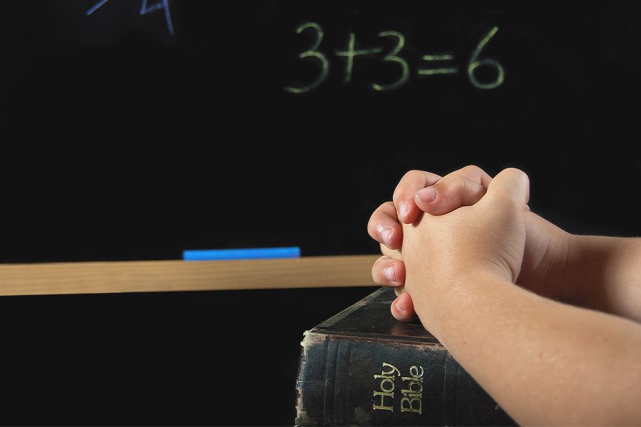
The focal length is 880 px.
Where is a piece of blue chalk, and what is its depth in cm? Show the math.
Pixel: (241, 254)
Edge pixels: (182, 255), (299, 252)
Size in pixels = sqrt((299 - 182)^2 + (255 - 252)^2) = 117 px
Real size: about 8.0 cm
Depth = focal length * real size / size in pixels = 880 * 8.0 / 117 = 60.2 cm
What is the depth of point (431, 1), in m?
0.606
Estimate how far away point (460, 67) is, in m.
0.611
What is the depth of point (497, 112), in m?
0.614
